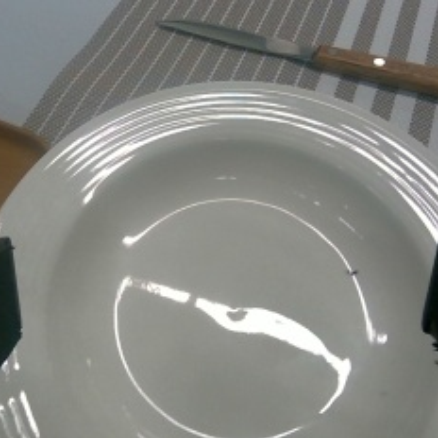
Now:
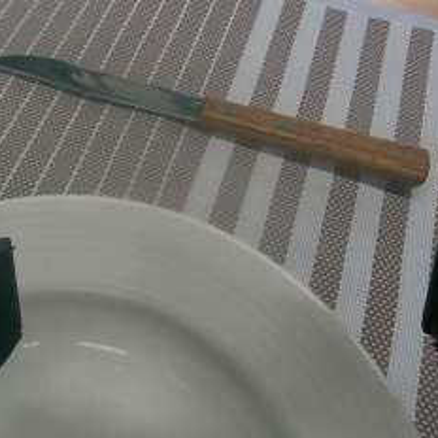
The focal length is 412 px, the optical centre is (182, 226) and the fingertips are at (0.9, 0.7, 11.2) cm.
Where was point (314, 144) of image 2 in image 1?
[402, 74]
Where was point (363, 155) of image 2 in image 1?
out of view
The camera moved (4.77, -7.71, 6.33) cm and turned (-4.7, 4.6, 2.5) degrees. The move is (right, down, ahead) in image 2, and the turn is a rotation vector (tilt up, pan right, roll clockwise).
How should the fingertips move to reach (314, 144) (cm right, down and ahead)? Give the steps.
In image 1: (402, 74)
Lens distortion: small
With the camera's turn undone = (402, 74) rotated by (4.7, -4.6, -2.5) degrees = (360, 32)
Shift in y = 32 - 144 = -112 px
Pixels from centre = 32 - 226 = -194 px
Depth = (focal length × move down - pixels from centre × move ahead) / shift = (412 × (-7.71) - (-194) × 6.33) / (-112) = (-3176.52 - (-1228.02)) / (-112) = -1948.5 / (-112) = 17.4 cm
Right of the camera = (x - centre x) × depth / focal length = (314 - 182) × 17.4 / 412 = 5.6 cm
Down from the camera = (y - centre y) × depth / focal length = (144 - 226) × 17.4 / 412 = -3.5 cm
From the fingertips = (right, down, depth) - fingertips = (5.6, -3.5, 17.4) - (0.9, 0.7, 11.2) = (4.7, -4.2, 6.2) cm
Between the fingers? no
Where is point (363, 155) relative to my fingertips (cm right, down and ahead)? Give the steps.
In image 1: out of view, so can't triangulate
Depth ≈ 16.9 cm
Right of the camera = (x - centre x) × depth / focal length = (363 - 182) × 16.9 / 412 = 7.4 cm
Down from the camera = (y - centre y) × depth / focal length = (155 - 226) × 16.9 / 412 = -2.9 cm
From the fingertips = (right, down, depth) - fingertips = (7.4, -2.9, 16.9) - (0.9, 0.7, 11.2) = (6.5, -3.6, 5.7) cm
Between the fingers? no
